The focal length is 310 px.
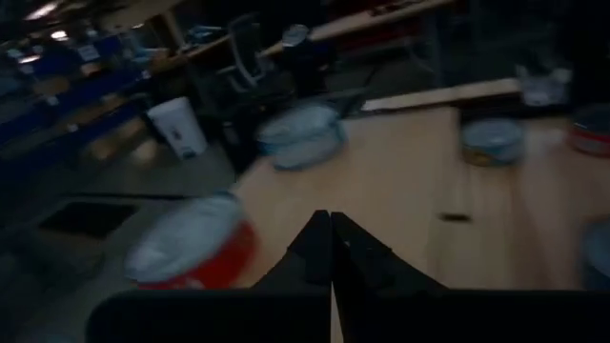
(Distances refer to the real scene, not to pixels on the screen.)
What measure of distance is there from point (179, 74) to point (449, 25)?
8.272ft

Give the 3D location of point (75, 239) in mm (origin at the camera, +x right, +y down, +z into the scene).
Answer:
(-1705, 483, 2254)

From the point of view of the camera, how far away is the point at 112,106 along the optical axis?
3215 millimetres

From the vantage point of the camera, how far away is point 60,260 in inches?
81.30

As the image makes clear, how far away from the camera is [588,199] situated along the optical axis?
325 mm

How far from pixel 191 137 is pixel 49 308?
1.74m

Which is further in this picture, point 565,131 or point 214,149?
point 214,149

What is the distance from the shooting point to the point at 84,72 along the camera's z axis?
11.165 feet

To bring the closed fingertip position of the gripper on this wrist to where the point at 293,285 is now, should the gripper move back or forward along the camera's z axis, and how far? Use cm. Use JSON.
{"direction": "back", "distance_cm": 5.1}

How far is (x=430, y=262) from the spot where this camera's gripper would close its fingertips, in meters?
0.08

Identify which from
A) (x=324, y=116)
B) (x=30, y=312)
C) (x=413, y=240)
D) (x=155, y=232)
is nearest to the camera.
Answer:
(x=413, y=240)

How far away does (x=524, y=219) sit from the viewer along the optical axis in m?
0.33

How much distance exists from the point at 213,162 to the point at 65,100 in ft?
5.81

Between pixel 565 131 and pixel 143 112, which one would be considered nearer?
pixel 565 131

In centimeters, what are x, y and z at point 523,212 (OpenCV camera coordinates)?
(24.0, 4.3, 33.9)

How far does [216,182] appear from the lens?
94.04 inches

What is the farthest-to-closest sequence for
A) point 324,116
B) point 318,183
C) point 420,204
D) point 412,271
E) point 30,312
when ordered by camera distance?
1. point 30,312
2. point 324,116
3. point 318,183
4. point 420,204
5. point 412,271

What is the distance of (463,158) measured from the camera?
453 mm

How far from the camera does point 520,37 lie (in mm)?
2354

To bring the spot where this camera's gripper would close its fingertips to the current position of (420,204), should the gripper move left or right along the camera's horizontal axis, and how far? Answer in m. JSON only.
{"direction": "right", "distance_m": 0.063}

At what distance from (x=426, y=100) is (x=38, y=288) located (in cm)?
238.4

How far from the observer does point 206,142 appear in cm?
312.6

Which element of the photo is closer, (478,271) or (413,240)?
(413,240)

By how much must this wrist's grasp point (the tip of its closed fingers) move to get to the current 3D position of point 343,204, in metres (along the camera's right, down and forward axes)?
(0.017, 0.003, 0.118)

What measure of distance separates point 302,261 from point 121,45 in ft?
13.73

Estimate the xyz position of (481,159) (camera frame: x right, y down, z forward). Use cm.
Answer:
(23.9, -2.0, 41.9)

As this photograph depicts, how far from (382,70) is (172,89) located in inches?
85.91
